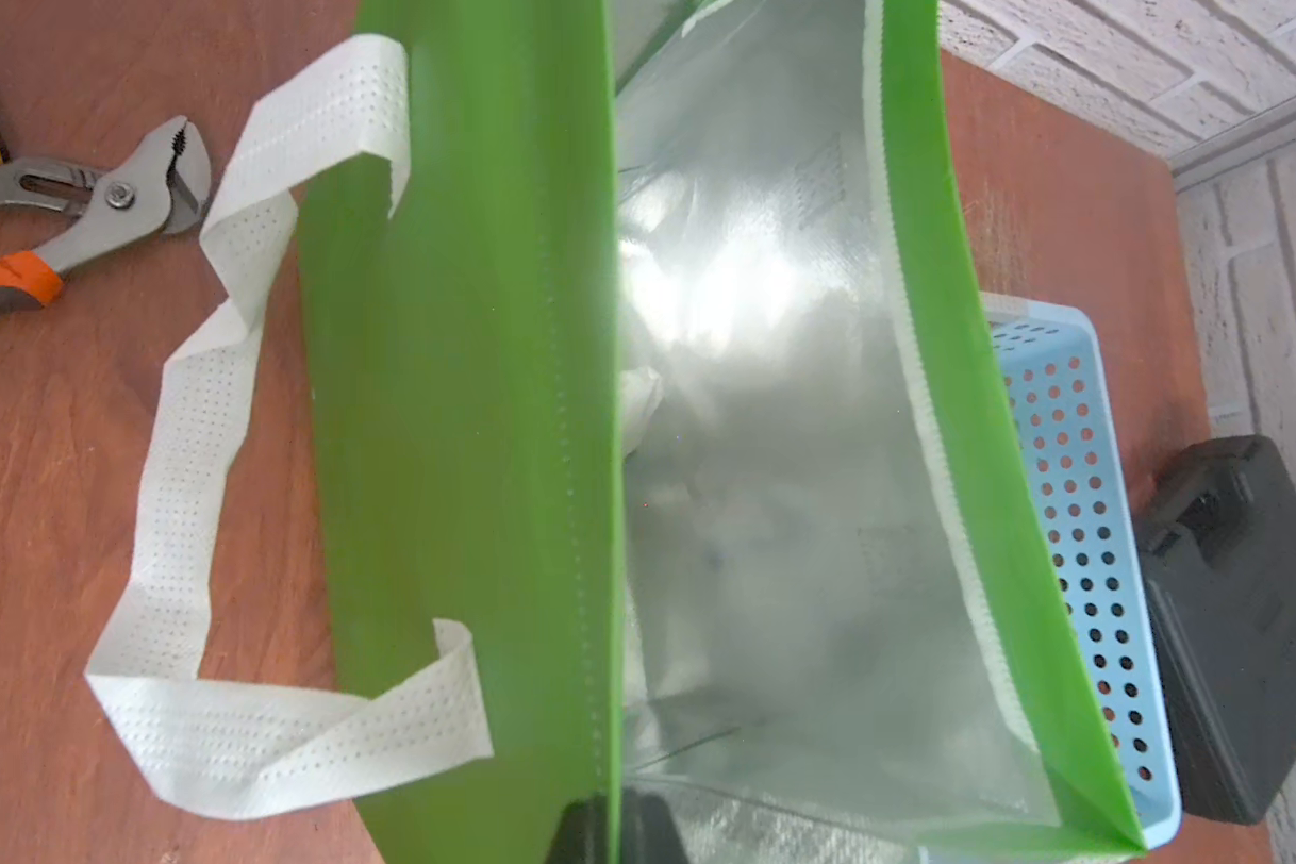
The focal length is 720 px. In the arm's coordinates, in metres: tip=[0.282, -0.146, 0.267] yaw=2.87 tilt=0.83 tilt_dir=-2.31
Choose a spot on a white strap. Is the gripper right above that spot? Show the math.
White strap: at (242, 752)
Going straight down, the gripper lands at: (526, 769)
Offset right in the image: about -0.046 m
Offset up in the image: about 0.001 m
Image right, in the arm's axes = (cos(yaw), sin(yaw)) = (cos(2.87), sin(2.87)) = (-0.963, 0.268)
Image up, in the arm's axes = (-sin(yaw), cos(yaw)) = (-0.268, -0.963)
Move = offset right * image right + offset up * image up = -0.046 * (-0.963, 0.268) + 0.001 * (-0.268, -0.963) = (0.044, -0.013) m
Goal = tip + move = (0.282, -0.146) + (0.044, -0.013) = (0.326, -0.159) m
Length of the move = sqrt(0.044^2 + (-0.013)^2) = 0.046 m
Lined up (within 0.02 m)? 0.046 >= 0.02, so no
